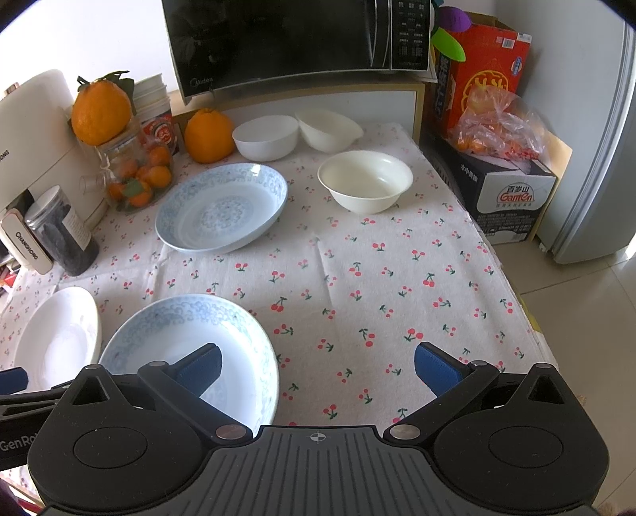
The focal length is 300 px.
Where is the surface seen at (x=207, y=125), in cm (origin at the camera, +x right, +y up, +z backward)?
(-18.1, 24.5, -41.5)

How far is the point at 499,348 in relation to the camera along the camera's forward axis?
0.757 ft

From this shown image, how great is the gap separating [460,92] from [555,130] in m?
0.279

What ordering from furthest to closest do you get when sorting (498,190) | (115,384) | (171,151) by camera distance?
(498,190)
(171,151)
(115,384)

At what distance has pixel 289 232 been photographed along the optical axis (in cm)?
34.4

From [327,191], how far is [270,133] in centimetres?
18.5

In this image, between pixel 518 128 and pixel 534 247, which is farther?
pixel 534 247

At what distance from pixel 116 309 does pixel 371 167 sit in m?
0.370

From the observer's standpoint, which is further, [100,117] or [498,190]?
[498,190]

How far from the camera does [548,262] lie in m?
0.674

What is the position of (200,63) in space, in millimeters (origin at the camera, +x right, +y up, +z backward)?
(-195, 350, -368)

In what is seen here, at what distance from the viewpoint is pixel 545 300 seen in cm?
60.2

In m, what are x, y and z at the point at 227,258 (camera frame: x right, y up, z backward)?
(-0.103, 0.019, -0.323)

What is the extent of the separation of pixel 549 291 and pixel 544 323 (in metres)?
0.113

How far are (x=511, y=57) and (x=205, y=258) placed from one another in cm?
79.3

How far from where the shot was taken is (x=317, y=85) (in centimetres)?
48.3

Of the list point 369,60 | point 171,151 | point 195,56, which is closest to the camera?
point 195,56

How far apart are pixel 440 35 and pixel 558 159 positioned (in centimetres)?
43.5

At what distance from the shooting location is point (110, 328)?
27.0cm

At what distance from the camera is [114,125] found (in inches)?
11.90

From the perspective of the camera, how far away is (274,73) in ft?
1.348

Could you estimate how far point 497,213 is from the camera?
0.627m

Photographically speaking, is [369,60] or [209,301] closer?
[209,301]
